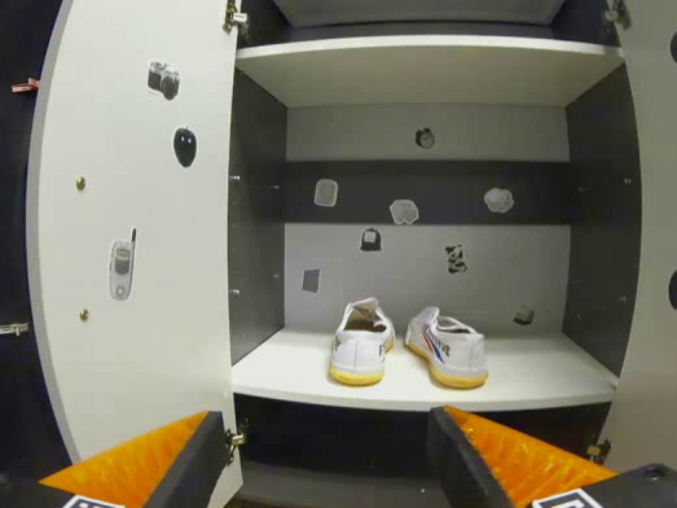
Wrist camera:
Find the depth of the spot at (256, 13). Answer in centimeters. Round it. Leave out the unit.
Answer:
50
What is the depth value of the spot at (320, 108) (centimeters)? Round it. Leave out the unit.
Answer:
70
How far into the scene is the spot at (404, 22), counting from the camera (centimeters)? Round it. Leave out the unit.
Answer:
64
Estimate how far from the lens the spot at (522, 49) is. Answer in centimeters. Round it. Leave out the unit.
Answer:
41
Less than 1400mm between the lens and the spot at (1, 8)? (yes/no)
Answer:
Yes.
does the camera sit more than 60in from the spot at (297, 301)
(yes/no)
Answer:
No.
